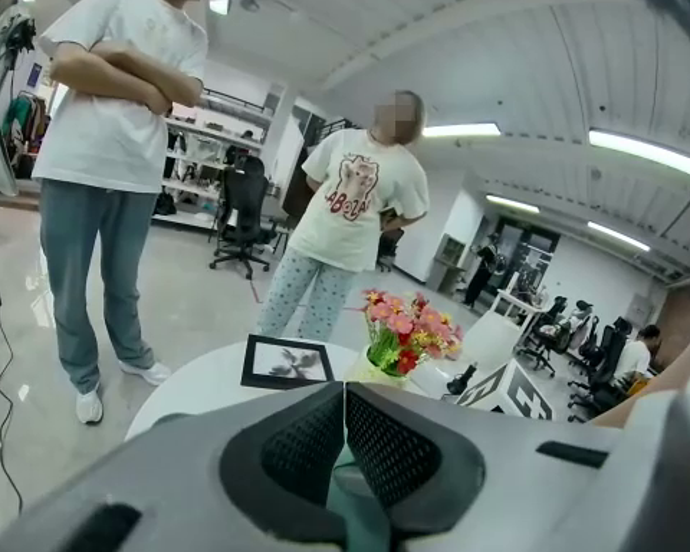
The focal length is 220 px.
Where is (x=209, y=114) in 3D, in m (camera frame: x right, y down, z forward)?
(-1.986, -2.389, 2.436)

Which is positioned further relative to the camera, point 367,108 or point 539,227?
point 539,227

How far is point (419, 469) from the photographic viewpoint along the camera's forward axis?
55mm

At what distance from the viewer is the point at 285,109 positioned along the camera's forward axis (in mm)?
2795

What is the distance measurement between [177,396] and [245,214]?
1.87 metres

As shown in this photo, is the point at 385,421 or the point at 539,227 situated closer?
the point at 385,421

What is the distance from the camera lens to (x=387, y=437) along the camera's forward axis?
0.07 m

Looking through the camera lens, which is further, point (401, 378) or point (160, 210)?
point (160, 210)

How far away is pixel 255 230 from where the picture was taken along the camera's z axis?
188.5cm

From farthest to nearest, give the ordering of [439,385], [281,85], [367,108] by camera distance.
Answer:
1. [367,108]
2. [281,85]
3. [439,385]

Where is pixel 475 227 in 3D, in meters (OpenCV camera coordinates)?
(3.135, -1.164, 4.733)

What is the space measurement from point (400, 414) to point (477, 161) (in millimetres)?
4820

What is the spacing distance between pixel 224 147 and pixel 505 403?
3359 mm

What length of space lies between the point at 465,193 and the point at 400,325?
5.02m

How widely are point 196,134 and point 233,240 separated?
1.71 m

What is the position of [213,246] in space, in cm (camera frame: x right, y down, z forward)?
(-161.2, -36.4, 240.9)

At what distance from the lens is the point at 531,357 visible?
2721 millimetres

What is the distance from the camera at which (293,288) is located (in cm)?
98.5

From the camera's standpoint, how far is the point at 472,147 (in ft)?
10.24

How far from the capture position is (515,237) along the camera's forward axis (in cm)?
471.2

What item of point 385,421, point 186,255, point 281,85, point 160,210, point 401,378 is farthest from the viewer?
point 281,85

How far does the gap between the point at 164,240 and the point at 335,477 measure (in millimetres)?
2811

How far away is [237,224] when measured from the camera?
1.81 m
